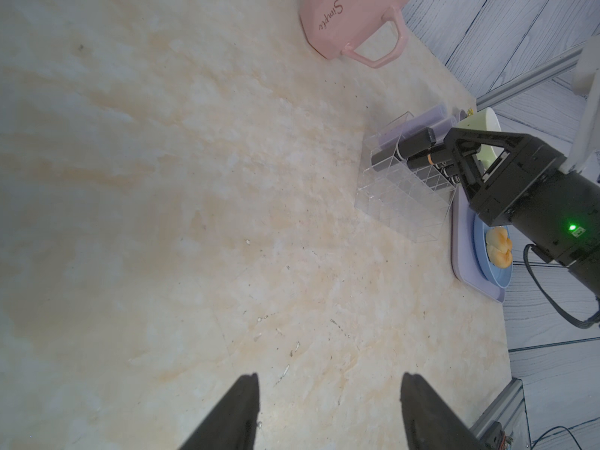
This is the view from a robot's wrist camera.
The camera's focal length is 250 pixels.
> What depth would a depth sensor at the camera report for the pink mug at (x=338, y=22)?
Roughly 26.3 centimeters.
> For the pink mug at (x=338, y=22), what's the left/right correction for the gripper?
My estimate is 1.6 centimeters right.
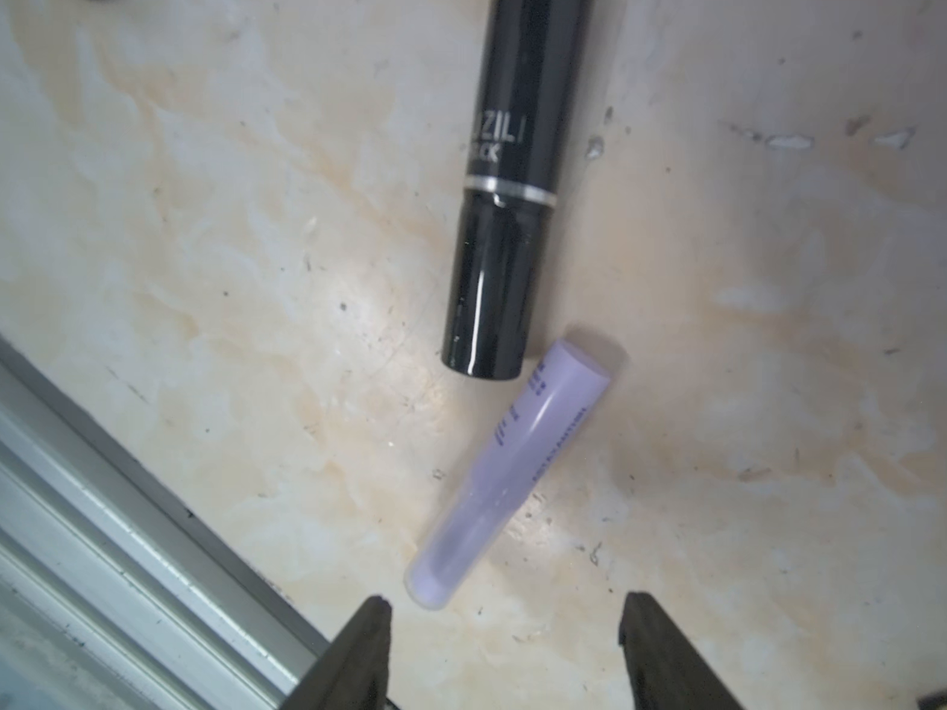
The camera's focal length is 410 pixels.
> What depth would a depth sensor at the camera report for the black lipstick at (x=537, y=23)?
Roughly 7.6 centimeters.
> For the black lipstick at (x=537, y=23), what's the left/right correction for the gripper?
My estimate is 0.5 centimeters right.
